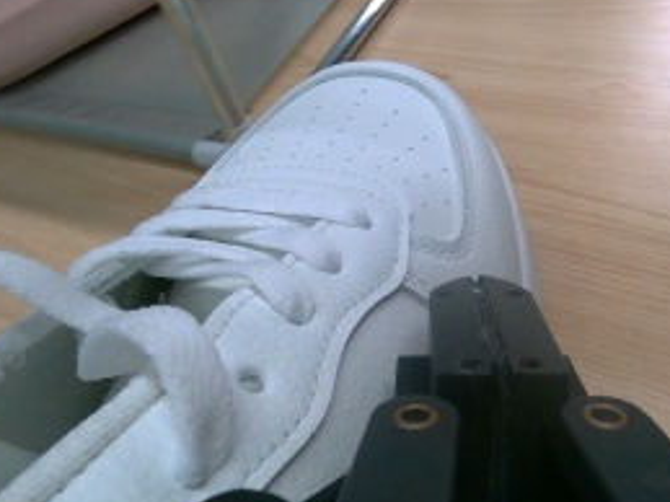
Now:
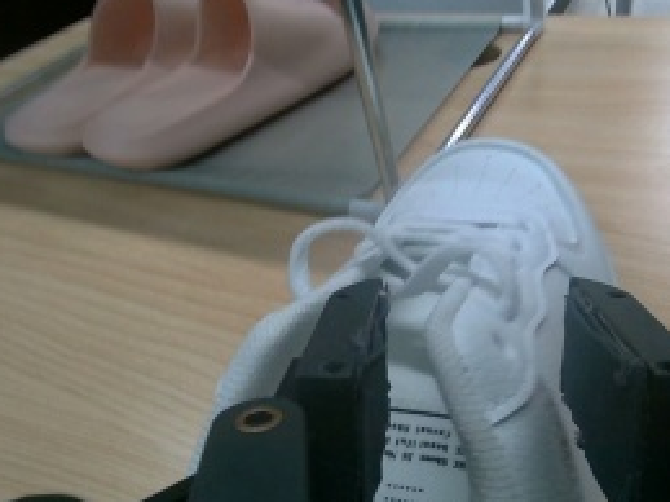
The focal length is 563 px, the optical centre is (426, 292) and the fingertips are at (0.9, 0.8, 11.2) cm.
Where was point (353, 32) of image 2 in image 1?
out of view
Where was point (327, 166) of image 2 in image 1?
[180, 95]
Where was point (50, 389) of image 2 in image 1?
out of view
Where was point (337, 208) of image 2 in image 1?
[180, 152]
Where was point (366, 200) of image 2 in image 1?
[215, 141]
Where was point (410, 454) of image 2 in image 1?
out of view
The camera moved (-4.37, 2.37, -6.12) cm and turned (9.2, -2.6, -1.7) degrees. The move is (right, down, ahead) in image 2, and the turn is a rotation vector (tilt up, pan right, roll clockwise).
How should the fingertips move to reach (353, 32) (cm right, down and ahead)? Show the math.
Match in image 1: out of view, so can't triangulate
Estimated depth ≈ 23.0 cm
Right of the camera = (x - centre x) × depth / focal length = (353 - 426) × 23.0 / 563 = -3.0 cm
Down from the camera = (y - centre y) × depth / focal length = (32 - 292) × 23.0 / 563 = -10.6 cm
Offset = (right, down, depth) - fingertips = (-3.0, -10.6, 23.0) - (0.9, 0.8, 11.2) = (-3.9, -11.4, 11.8) cm
Between the fingers? no
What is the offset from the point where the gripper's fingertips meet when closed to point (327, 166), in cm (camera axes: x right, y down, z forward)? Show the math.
Match in image 1: (180, 95)
Lens distortion: small
Without the rotation = (180, 95) rotated by (-9.2, 2.6, 1.7) degrees = (224, 188)
Shift in x = 224 - 327 = -103 px
Pixels from centre = 224 - 426 = -202 px
Depth = (focal length × move right - pixels from centre × move ahead) / shift = (563 × (-4.37) - (-202) × (-6.12)) / (-103) = (-2460.31 - 1236.24) / (-103) = -3696.55 / (-103) = 35.9 cm
Right of the camera = (x - centre x) × depth / focal length = (327 - 426) × 35.9 / 563 = -6.3 cm
Down from the camera = (y - centre y) × depth / focal length = (166 - 292) × 35.9 / 563 = -8.0 cm
Offset = (right, down, depth) - fingertips = (-6.3, -8.0, 35.9) - (0.9, 0.8, 11.2) = (-7.2, -8.8, 24.7) cm
Between the fingers? no
